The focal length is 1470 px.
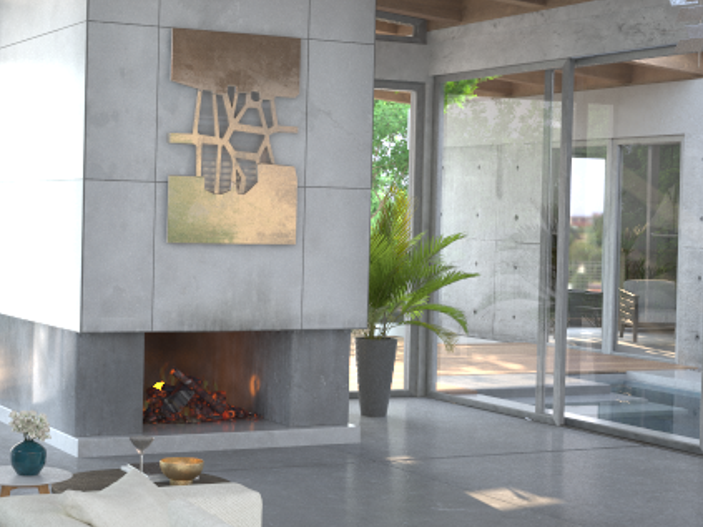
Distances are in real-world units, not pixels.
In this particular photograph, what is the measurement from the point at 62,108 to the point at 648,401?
14.8 feet

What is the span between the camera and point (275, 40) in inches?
374

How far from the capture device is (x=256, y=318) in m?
9.56

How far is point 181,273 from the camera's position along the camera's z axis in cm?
928

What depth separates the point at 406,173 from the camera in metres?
12.6

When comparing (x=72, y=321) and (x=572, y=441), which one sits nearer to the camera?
(x=72, y=321)

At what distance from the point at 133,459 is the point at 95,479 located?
124 inches

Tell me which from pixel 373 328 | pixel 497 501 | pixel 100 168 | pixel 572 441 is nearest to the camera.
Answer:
pixel 497 501

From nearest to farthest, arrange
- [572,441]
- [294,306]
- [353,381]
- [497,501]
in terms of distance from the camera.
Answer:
[497,501]
[294,306]
[572,441]
[353,381]

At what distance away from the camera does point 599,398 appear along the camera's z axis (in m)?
10.9

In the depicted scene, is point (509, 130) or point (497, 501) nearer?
point (497, 501)

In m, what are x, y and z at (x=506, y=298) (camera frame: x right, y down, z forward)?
(1.21, 0.27, 11.75)

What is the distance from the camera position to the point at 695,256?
396 inches

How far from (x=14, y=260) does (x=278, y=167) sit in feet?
6.76

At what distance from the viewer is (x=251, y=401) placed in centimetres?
1036

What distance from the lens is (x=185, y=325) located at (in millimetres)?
9307

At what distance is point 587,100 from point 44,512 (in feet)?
23.4

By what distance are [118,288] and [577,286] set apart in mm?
3733

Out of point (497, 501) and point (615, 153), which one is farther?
point (615, 153)

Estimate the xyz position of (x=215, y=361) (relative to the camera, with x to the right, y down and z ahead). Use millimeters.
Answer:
(-1012, 727, 10890)

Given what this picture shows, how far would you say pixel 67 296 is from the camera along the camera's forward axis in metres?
9.16

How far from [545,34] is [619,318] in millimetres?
2226

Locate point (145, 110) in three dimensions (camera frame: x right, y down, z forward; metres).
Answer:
(-1.29, -0.95, 9.11)
